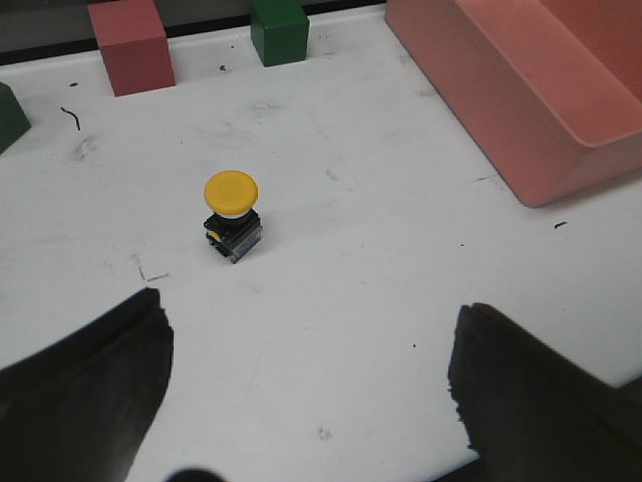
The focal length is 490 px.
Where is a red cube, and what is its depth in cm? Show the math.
Location: (127, 25)
Edges: (101, 51), (165, 38)
Size in pixels = √((165 - 101)² + (51 - 38)²) = 65 px
Physical size ≈ 5.6 cm
Distance from the camera = focal length × physical size / size in pixels = 490 × 5.6 / 65 = 42.2 cm
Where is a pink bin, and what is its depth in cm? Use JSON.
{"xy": [540, 75], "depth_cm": 56.8}
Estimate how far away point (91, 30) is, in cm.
50.6
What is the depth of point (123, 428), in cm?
8.9
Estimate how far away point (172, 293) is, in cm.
38.2
